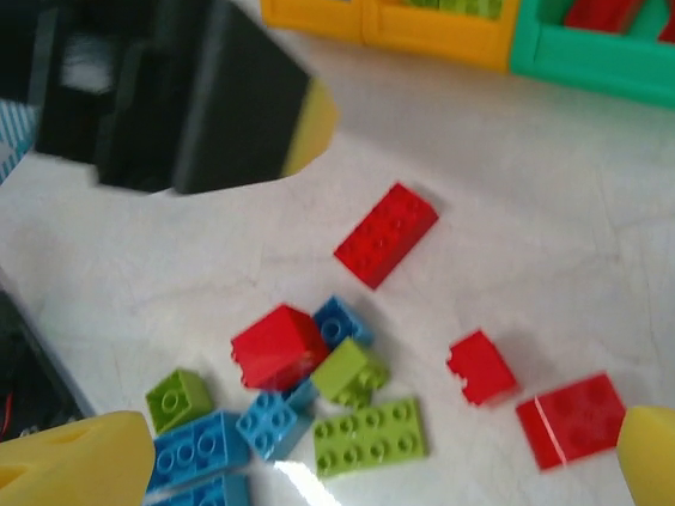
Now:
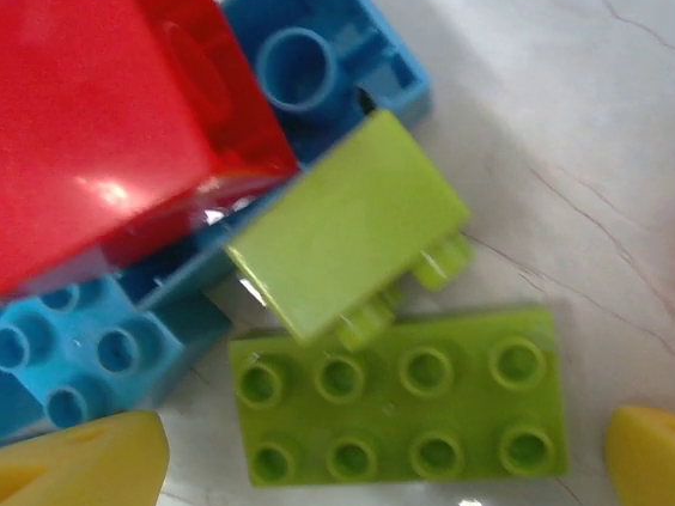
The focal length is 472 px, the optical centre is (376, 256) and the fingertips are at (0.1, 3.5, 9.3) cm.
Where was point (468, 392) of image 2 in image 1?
[385, 427]
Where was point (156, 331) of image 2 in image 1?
[289, 413]
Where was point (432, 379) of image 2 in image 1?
[373, 423]
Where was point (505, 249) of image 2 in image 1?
[402, 380]
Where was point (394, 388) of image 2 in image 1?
[362, 428]
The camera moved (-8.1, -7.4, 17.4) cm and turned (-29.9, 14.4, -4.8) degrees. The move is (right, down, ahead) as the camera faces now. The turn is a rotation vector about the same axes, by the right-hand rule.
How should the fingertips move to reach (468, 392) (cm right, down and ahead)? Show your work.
Match in image 1: (385, 427)
Lens distortion: small
With the camera's turn undone = (385, 427) rotated by (29.9, -14.4, 4.8) degrees = (260, 168)
Disparity in y = 168 − 392 = -224 px
Pixels from centre = 168 − 256 = -88 px
Depth = (focal length × move down − pixels from centre × move ahead) / disparity = (472 × (-7.4) − (-88) × 17.4) / (-224) = (-3492.8 − (-1531.2)) / (-224) = -1961.6 / (-224) = 8.8 cm
Right of the camera = (x − centre x) × depth / focal length = (468 − 376) × 8.8 / 472 = 1.7 cm
Down from the camera = (y − centre y) × depth / focal length = (392 − 256) × 8.8 / 472 = 2.5 cm
From the fingertips = (right, down, depth) − fingertips = (1.7, 2.5, 8.8) − (0.1, 3.5, 9.3) = (1.6, -1.0, -0.5) cm
Between the fingers? maybe
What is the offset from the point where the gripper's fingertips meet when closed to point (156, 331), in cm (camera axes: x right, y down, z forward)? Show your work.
Match in image 1: (289, 413)
Lens distortion: small
With the camera's turn undone = (289, 413) rotated by (29.9, -14.4, 4.8) degrees = (157, 148)
Disparity in y = 148 − 331 = -183 px
Pixels from centre = 148 − 256 = -108 px
Depth = (focal length × move down − pixels from centre × move ahead) / disparity = (472 × (-7.4) − (-108) × 17.4) / (-183) = (-3492.8 − (-1879.2)) / (-183) = -1613.6 / (-183) = 8.8 cm
Right of the camera = (x − centre x) × depth / focal length = (156 − 376) × 8.8 / 472 = -4.1 cm
Down from the camera = (y − centre y) × depth / focal length = (331 − 256) × 8.8 / 472 = 1.4 cm
From the fingertips = (right, down, depth) − fingertips = (-4.1, 1.4, 8.8) − (0.1, 3.5, 9.3) = (-4.2, -2.1, -0.5) cm
Between the fingers? no
